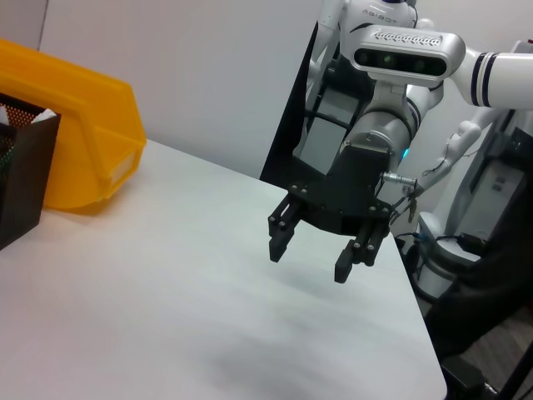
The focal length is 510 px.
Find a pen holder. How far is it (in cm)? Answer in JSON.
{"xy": [27, 142], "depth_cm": 40.3}
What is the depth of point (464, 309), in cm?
146.3
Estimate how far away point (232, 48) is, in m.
0.808
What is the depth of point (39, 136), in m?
0.418
